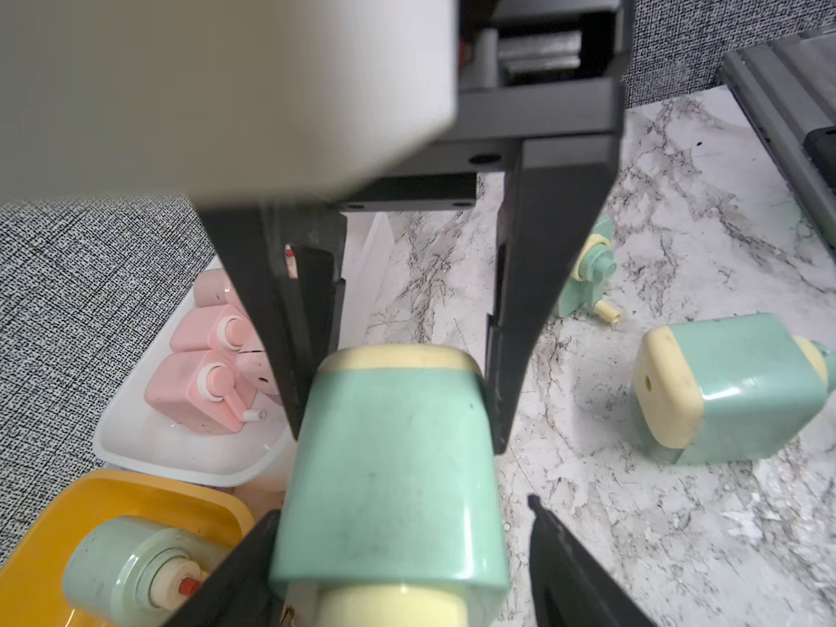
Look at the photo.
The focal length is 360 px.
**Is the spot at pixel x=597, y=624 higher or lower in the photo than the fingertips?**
lower

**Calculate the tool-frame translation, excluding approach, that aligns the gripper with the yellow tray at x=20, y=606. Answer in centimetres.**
left 30.8 cm, then down 23.0 cm

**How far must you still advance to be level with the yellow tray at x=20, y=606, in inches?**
3.8 in

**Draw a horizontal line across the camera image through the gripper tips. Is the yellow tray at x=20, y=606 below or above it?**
below

